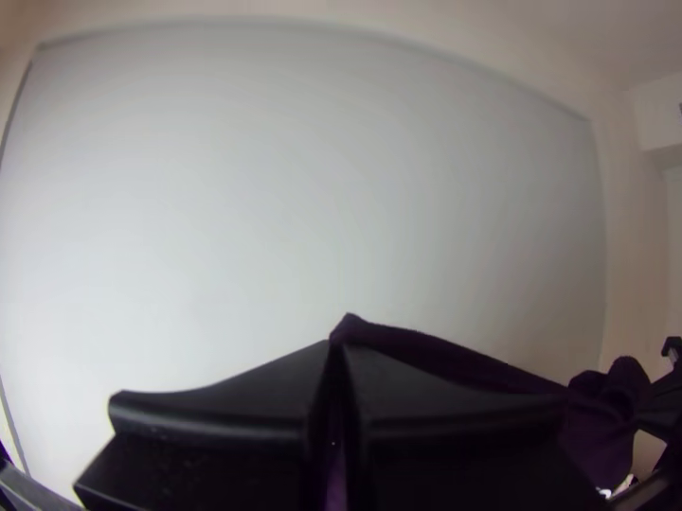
How far does the pale wall panel at pixel <279, 189> lie from the point of view of this shot? Reply in plain English.
Looking through the camera, the pale wall panel at pixel <279, 189> is about 53.1 cm away.

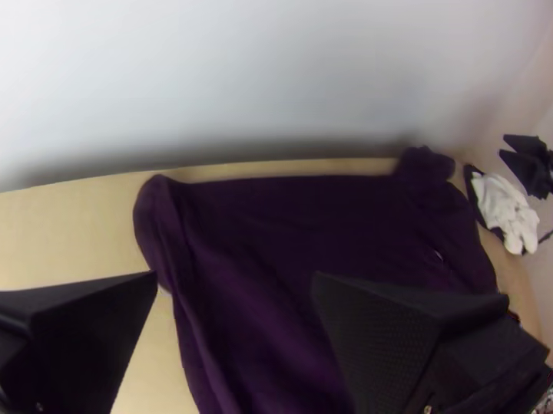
How far does the purple-looking shirt at pixel <299, 254> lie from the point of view of this shot? Reply in plain English.
Looking through the camera, the purple-looking shirt at pixel <299, 254> is about 29.9 cm away.

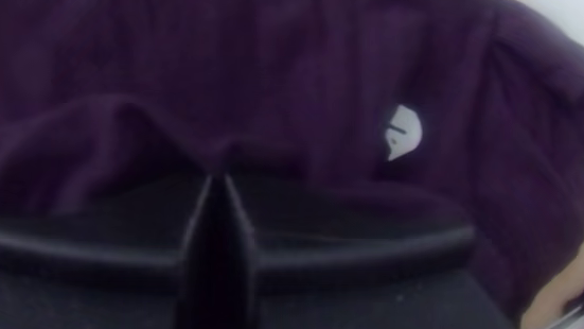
How far does the point at <325, 168> lie from the point of view of this shot? Reply in plain English.
Looking through the camera, the point at <325, 168> is about 18.8 cm away.

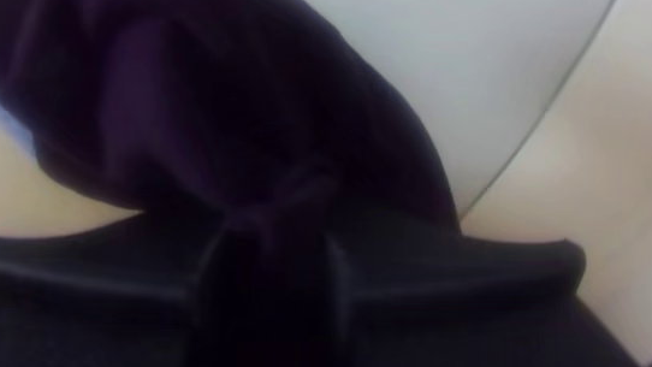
How far does the point at <608, 124> lie from the point of view of this shot? Reply in plain English.
Looking through the camera, the point at <608, 124> is about 48.0 cm away.

